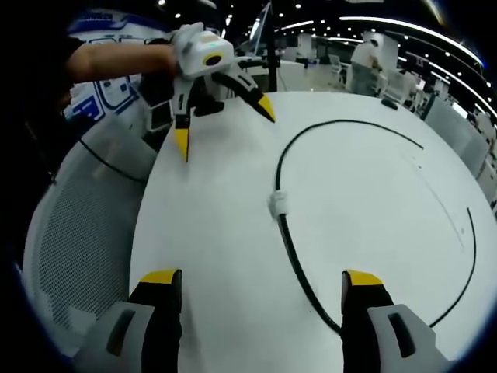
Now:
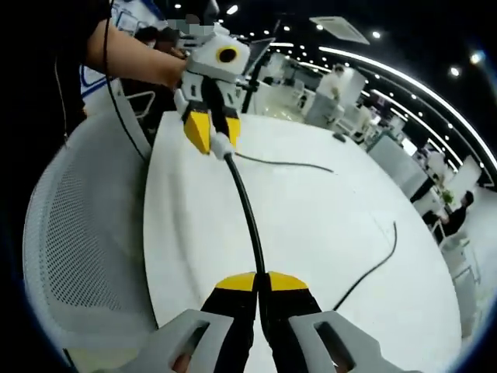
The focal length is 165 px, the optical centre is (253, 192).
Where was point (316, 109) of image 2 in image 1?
[359, 81]
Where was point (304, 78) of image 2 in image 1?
[337, 53]
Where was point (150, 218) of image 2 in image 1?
[137, 238]
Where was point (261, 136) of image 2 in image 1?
[293, 112]
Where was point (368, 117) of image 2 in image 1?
[413, 83]
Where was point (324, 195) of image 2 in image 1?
[385, 181]
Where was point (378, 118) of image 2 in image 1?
[423, 83]
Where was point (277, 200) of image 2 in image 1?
[312, 198]
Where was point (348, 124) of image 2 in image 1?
[395, 93]
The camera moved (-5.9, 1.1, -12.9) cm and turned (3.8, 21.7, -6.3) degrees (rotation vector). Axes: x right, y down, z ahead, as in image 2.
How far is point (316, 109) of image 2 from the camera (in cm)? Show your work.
Match in image 1: (359, 81)
Lens distortion: too large to triangulate
Estimated depth ≈ 327.2 cm
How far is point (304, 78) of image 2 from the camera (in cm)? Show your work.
Match in image 1: (337, 53)
Lens distortion: too large to triangulate
Estimated depth ≈ 443.6 cm
